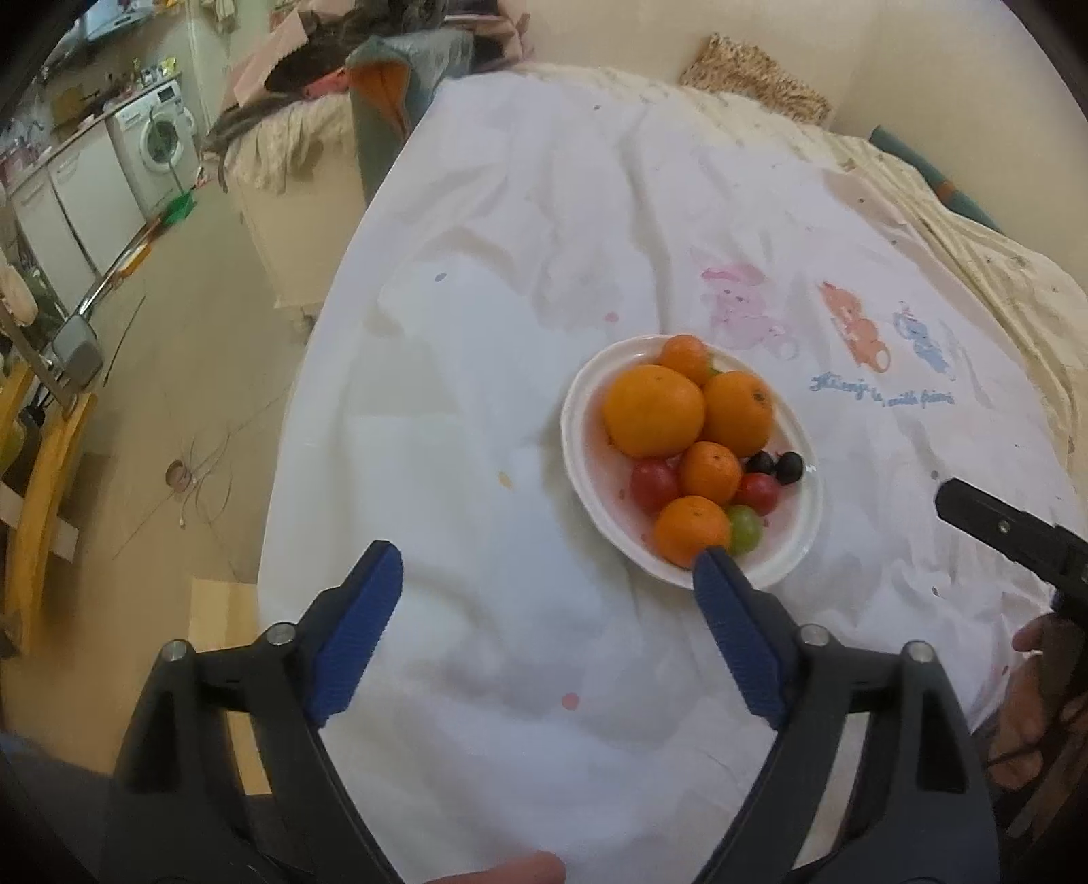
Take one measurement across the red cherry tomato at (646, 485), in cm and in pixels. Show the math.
Real span ≈ 3.0 cm
Edges: (632, 496), (672, 468)
Apparent span = √((672 − 632)² + (496 − 468)²) = 49 px
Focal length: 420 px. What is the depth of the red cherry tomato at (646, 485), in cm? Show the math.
Distance = focal length × real span ÷ apparent span = 420 × 3.0 ÷ 49 = 25.7 cm
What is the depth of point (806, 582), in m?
0.233
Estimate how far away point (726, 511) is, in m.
0.243
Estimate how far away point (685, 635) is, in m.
0.215
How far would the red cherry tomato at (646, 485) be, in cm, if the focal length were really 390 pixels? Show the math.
Distance = focal length × real span ÷ apparent span = 390 × 3.0 ÷ 49 = 23.9 cm
